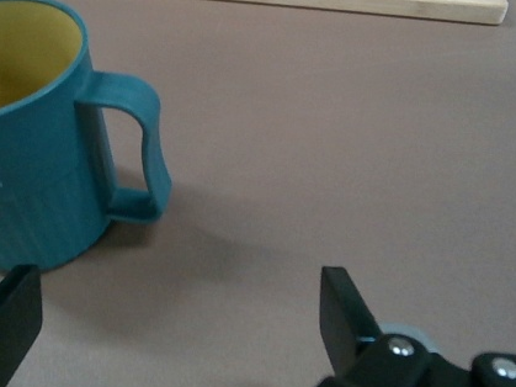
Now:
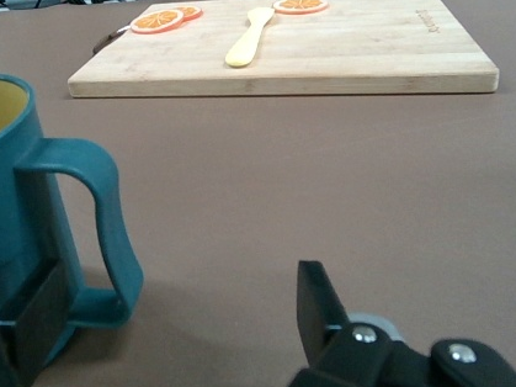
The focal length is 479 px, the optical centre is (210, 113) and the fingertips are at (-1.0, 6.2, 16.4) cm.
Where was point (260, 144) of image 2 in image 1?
[273, 59]
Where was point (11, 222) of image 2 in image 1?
[71, 144]
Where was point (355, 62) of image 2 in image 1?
out of view
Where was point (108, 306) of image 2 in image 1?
[142, 205]
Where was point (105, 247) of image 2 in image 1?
[147, 168]
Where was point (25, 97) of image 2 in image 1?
[79, 33]
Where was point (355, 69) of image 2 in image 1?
out of view
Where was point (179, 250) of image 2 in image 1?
[198, 156]
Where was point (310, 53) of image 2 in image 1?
out of view
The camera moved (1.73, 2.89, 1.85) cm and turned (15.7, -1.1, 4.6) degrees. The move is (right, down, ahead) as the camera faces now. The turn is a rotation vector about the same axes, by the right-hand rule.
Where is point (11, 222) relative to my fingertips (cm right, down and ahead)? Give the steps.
Match in image 1: (71, 144)
Lens distortion: small
Without the rotation = (71, 144) rotated by (-15.7, 1.1, -4.6) degrees = (81, 293)
Parallax in y = 293 − 222 = 71 px
Pixels from centre = 293 − 113 = 180 px
Depth = (focal length × move down − pixels from centre × move ahead) / parallax = (479 × 2.89 − 180 × 1.85) / 71 = (1384.31 − 333) / 71 = 1051.31 / 71 = 14.8 cm
Right of the camera = (x − centre x) × depth / focal length = (11 − 210) × 14.8 / 479 = -6.1 cm
Down from the camera = (y − centre y) × depth / focal length = (222 − 113) × 14.8 / 479 = 3.4 cm
Offset = (right, down, depth) − fingertips = (-6.1, 3.4, 14.8) − (-1.0, 6.2, 16.4) = (-5.1, -2.8, -1.6) cm
Between the fingers? no
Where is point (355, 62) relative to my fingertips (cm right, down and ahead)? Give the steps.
Match in image 1: out of view, so can't triangulate
Depth by eye ≈ 36.6 cm
Right of the camera = (x − centre x) × depth / focal length = (355 − 210) × 36.6 / 479 = 11.1 cm
Down from the camera = (y − centre y) × depth / focal length = (62 − 113) × 36.6 / 479 = -3.9 cm
Offset = (right, down, depth) − fingertips = (11.1, -3.9, 36.6) − (-1.0, 6.2, 16.4) = (12.1, -10.1, 20.2) cm
Between the fingers? no
